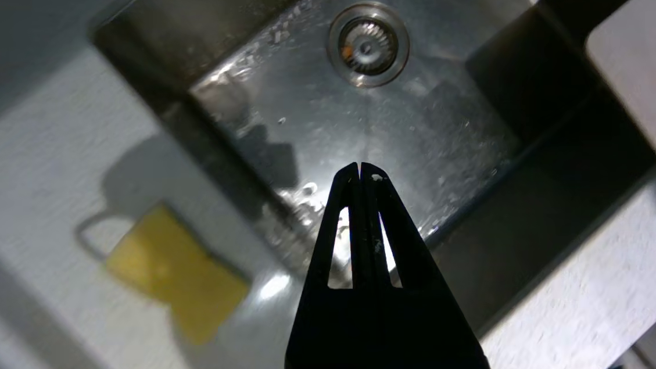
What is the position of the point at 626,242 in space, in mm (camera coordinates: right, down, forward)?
(267, 51, 331)

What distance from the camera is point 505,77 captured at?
21.58 inches

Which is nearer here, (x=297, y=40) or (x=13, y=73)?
(x=13, y=73)

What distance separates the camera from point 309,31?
1.741 ft

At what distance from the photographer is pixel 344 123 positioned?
53.2 cm

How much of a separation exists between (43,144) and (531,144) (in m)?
0.577

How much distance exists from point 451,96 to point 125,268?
46.2cm

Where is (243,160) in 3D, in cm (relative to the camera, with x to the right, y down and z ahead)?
(-11.6, -3.3, 52.2)

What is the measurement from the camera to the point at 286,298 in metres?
0.301

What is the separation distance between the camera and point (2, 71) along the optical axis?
28.8 centimetres

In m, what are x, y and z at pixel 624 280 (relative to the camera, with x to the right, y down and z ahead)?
(0.265, 0.086, 0.330)

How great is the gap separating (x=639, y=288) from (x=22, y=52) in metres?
0.552

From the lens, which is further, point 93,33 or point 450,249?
point 450,249

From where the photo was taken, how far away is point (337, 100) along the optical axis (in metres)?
0.532

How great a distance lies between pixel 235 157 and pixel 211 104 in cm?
8.3

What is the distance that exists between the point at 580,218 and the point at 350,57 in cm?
34.8

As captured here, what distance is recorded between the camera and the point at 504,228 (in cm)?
43.0

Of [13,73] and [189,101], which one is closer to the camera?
[13,73]

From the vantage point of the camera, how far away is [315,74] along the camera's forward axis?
0.531 meters

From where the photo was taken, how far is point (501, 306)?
325 millimetres

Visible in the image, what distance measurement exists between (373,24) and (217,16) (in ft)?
0.737
